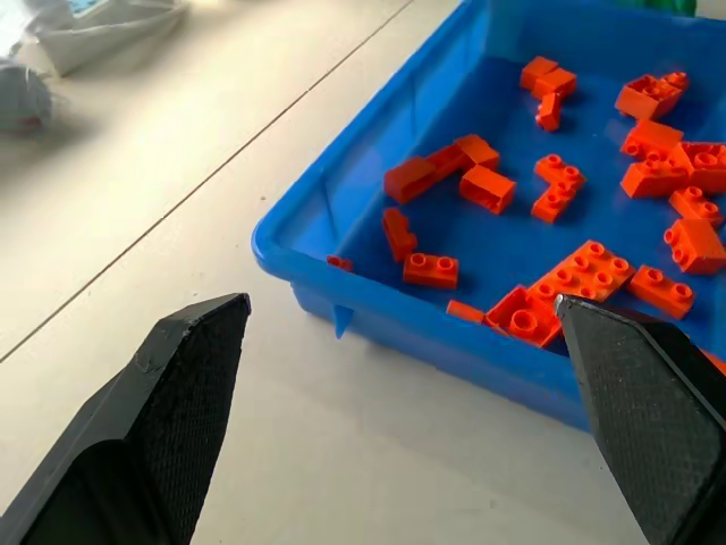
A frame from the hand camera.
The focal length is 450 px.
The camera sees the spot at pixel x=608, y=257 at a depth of 23.2 centimeters.
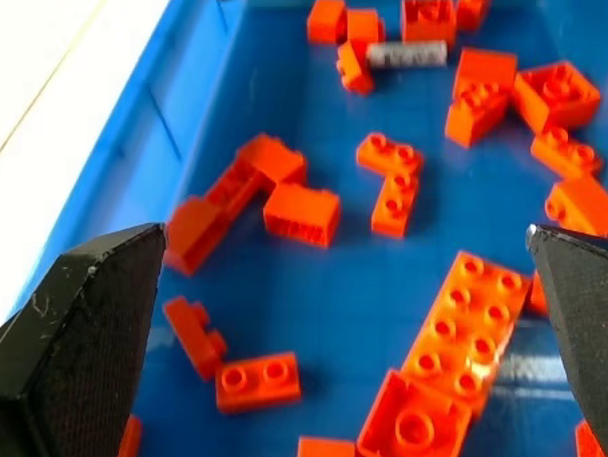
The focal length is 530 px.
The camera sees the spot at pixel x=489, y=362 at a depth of 18.2 centimeters.
